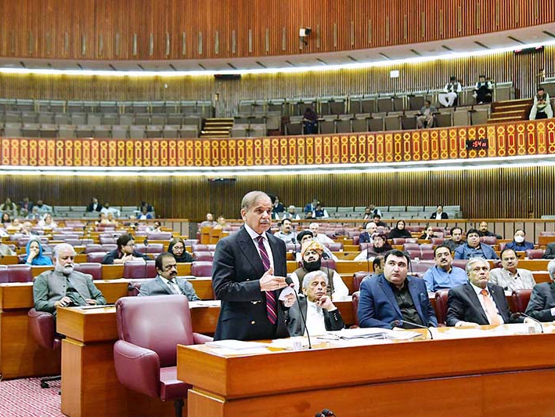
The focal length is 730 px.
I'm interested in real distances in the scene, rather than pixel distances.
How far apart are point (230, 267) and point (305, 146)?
696 inches

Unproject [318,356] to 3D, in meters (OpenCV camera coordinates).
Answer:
(0.18, 0.65, 3.23)

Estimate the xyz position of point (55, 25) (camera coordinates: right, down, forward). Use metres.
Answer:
(-7.01, -5.77, 23.06)

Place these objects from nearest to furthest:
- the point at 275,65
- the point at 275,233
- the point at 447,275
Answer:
the point at 447,275
the point at 275,233
the point at 275,65

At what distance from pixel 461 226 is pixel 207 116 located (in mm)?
10181

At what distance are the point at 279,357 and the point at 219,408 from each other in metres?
0.33

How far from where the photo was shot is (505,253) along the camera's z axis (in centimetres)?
715

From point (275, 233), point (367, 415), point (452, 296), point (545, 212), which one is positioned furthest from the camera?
point (545, 212)

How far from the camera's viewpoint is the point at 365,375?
3.32m

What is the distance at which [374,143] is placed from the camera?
20.2m

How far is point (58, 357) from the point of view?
20.1 feet

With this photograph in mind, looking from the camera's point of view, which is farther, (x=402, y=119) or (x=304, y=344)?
(x=402, y=119)

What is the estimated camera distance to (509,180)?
66.2ft

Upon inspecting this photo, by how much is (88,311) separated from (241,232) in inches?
57.5

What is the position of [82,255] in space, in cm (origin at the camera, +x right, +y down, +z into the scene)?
(-252, 61, 945)

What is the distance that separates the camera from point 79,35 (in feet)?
75.7

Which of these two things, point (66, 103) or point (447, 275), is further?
point (66, 103)

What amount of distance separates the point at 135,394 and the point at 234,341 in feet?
4.98

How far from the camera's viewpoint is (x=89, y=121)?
2326 cm

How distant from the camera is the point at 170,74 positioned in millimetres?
24981

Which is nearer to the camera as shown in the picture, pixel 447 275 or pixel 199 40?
pixel 447 275

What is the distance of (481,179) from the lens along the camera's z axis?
2065cm

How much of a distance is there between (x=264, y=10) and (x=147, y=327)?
19397 mm
